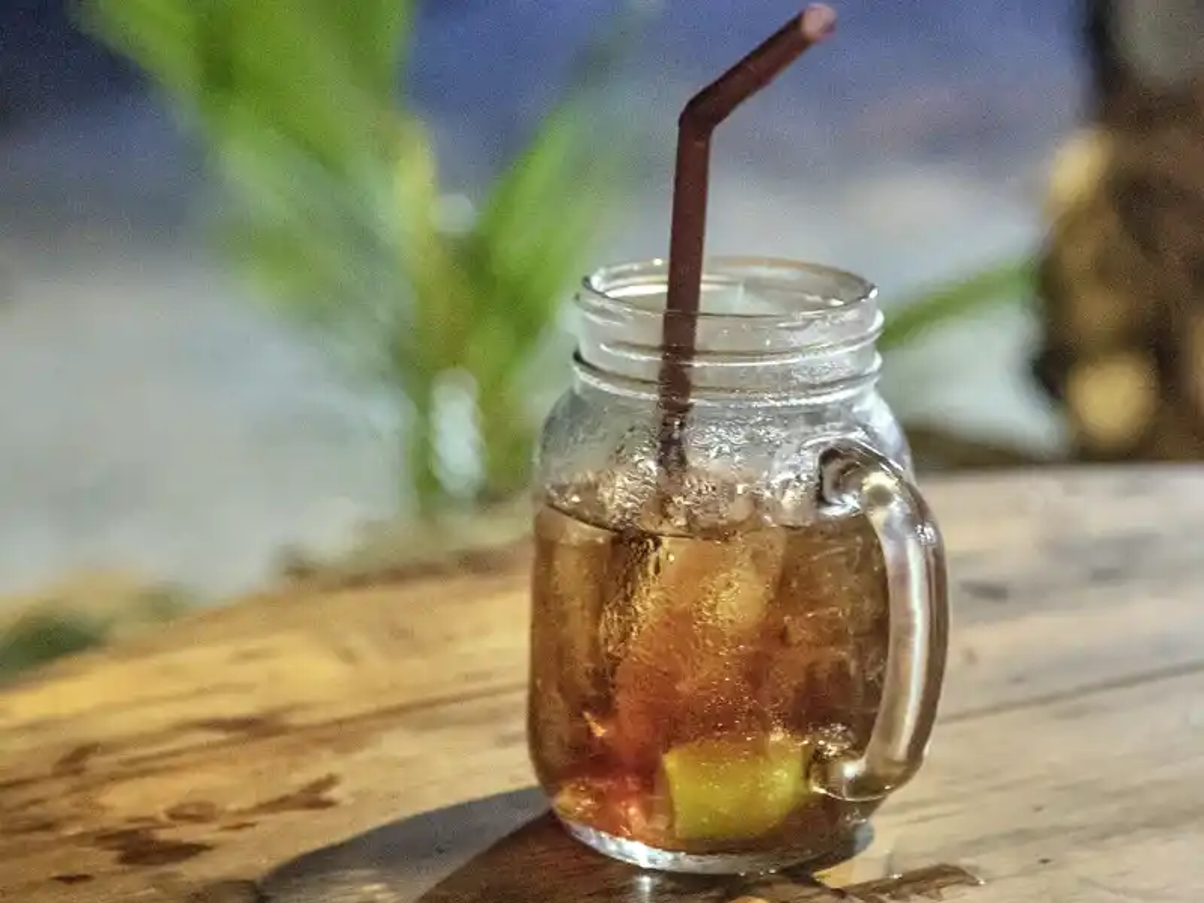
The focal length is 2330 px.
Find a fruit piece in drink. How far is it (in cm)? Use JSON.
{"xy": [735, 786], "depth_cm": 49.8}
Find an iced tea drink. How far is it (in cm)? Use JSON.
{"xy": [703, 676], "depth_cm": 49.8}
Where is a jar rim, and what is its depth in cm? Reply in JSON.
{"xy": [732, 271], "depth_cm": 56.2}
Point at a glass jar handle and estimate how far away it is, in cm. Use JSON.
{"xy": [908, 620], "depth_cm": 50.0}
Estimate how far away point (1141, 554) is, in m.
0.728
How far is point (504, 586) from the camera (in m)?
0.709
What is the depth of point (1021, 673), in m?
0.634
